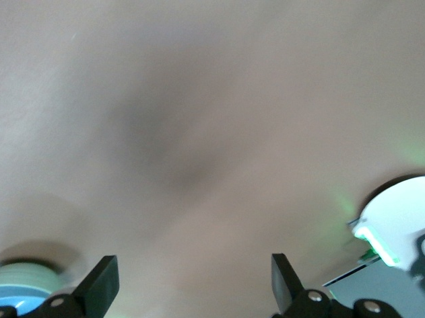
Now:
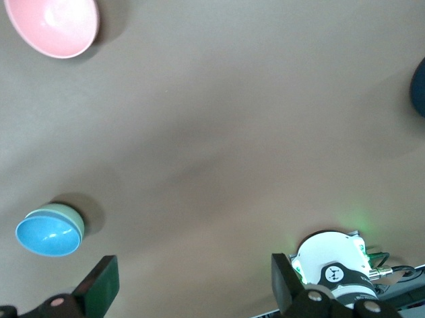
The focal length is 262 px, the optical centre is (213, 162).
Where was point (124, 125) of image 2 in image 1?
[32, 128]
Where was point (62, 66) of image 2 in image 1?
out of view
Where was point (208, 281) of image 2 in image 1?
[248, 276]
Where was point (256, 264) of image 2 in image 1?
[305, 243]
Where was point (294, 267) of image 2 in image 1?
[359, 235]
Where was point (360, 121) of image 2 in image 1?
out of view
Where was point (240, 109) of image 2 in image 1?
[223, 28]
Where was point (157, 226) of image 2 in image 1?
[159, 244]
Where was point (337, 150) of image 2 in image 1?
[415, 49]
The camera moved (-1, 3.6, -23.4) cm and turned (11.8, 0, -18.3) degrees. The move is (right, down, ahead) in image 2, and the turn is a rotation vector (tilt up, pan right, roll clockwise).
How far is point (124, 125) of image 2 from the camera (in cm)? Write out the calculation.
In image 1: (32, 128)
Lens distortion: small
With the camera's turn undone = (32, 128) rotated by (-11.8, 0, 18.3) degrees = (48, 128)
Shift in x = 48 − 124 = -76 px
Pixels from centre = 48 − 213 = -165 px
Depth = (focal length × move right − pixels from centre × move ahead) ÷ shift = (262 × (-1) − (-165) × (-23.4)) ÷ (-76) = (-262 − 3861) ÷ (-76) = -4123 ÷ (-76) = 54.2 cm
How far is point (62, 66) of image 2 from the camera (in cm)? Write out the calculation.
In image 1: out of view, so can't triangulate
Depth by eye ≈ 48.2 cm
